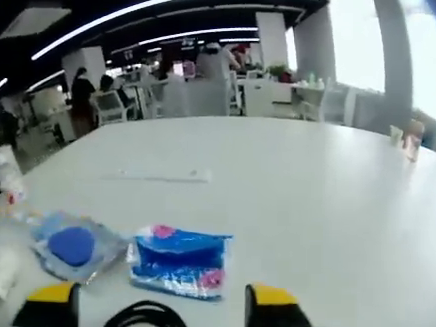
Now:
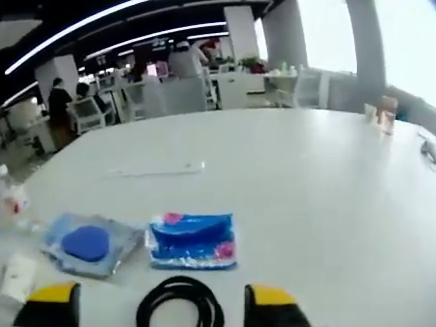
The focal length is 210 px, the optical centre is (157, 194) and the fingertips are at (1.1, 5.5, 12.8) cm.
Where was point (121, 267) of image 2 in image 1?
[99, 277]
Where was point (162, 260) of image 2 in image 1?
[142, 278]
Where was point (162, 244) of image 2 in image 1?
[145, 260]
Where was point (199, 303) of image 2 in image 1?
out of view
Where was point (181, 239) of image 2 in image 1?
[166, 258]
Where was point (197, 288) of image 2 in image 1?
[169, 315]
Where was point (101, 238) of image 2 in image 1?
[86, 242]
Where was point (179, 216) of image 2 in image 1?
[171, 230]
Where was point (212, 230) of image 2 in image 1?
[201, 253]
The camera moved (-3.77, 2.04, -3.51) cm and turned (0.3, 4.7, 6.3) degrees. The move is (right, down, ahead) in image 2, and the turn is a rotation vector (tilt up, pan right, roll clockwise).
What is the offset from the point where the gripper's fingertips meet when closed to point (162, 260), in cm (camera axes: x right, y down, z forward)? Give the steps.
Same point in image 1: (142, 278)
Lens distortion: small
With the camera's turn undone = (142, 278) rotated by (-0.3, -4.7, -6.3) degrees = (134, 282)
Shift in x = 134 − 162 = -28 px
Pixels from centre = 134 − 157 = -23 px
Depth = (focal length × move right − pixels from centre × move ahead) / shift = (210 × (-3.77) − (-23) × (-3.51)) / (-28) = (-791.7 − 80.73) / (-28) = -872.43 / (-28) = 31.2 cm
Right of the camera ≈ 0.7 cm
Down from the camera ≈ 10.1 cm
Offset = (right, down, depth) − fingertips = (0.7, 10.1, 31.2) − (1.1, 5.5, 12.8) = (-0.4, 4.6, 18.4) cm
Between the fingers? no
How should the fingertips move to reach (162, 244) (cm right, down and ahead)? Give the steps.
Same point in image 1: (145, 260)
Lens distortion: small
With the camera's turn undone = (145, 260) rotated by (-0.3, -4.7, -6.3) degrees = (135, 264)
Shift in x = 135 − 162 = -27 px
Pixels from centre = 135 − 157 = -22 px
Depth = (focal length × move right − pixels from centre × move ahead) / shift = (210 × (-3.77) − (-22) × (-3.51)) / (-27) = (-791.7 − 77.22) / (-27) = -868.92 / (-27) = 32.2 cm
Right of the camera = (x − centre x) × depth / focal length = (162 − 157) × 32.2 / 210 = 0.8 cm
Down from the camera = (y − centre y) × depth / focal length = (244 − 194) × 32.2 / 210 = 7.7 cm
Offset = (right, down, depth) − fingertips = (0.8, 7.7, 32.2) − (1.1, 5.5, 12.8) = (-0.3, 2.2, 19.4) cm
Between the fingers? no
